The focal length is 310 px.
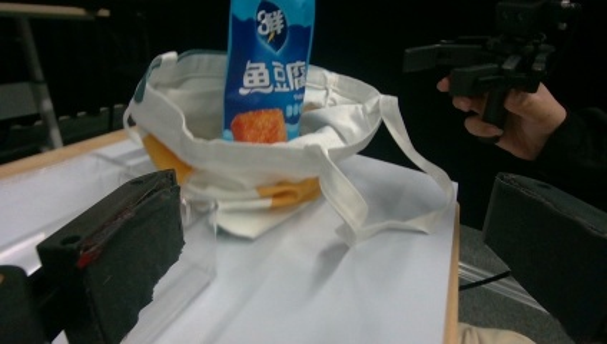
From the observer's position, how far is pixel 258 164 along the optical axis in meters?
0.30

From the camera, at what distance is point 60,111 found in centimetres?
201.8

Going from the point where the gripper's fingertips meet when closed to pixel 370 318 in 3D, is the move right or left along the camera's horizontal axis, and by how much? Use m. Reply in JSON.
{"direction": "right", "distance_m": 0.046}

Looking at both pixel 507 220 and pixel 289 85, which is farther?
pixel 289 85

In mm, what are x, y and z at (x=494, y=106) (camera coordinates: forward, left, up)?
(333, -206, 71)

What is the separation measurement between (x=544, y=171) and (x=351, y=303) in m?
0.28

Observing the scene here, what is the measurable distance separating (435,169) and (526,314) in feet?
3.54

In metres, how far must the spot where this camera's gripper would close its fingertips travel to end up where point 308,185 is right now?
0.24

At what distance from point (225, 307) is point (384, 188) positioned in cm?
29.1

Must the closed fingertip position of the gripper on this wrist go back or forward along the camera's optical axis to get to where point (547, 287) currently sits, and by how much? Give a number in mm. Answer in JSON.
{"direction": "back", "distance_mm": 41}

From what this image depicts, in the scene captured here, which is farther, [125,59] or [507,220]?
[125,59]

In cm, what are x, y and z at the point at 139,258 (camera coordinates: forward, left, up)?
(6.8, 3.6, -1.9)

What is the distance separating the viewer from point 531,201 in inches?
2.96

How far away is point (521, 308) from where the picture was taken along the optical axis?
111.1 centimetres

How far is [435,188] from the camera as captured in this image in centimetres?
47.9

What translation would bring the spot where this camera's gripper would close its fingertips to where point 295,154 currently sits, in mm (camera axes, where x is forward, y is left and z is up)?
(186, 17, 25)

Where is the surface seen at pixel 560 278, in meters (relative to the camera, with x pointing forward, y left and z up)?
(0.069, -0.058, -0.024)

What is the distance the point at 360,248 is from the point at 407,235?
0.07 m

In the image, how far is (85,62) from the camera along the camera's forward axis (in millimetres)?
2009

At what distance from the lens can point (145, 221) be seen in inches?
2.73

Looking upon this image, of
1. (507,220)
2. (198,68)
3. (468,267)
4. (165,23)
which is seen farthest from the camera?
(165,23)

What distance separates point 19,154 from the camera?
5.165ft

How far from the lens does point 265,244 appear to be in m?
0.33

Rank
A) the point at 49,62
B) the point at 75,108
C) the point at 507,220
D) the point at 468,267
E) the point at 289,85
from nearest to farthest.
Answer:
the point at 507,220 → the point at 289,85 → the point at 468,267 → the point at 49,62 → the point at 75,108

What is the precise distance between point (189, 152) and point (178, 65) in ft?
0.40

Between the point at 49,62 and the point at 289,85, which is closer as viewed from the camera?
the point at 289,85

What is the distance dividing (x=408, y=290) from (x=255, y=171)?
0.607ft
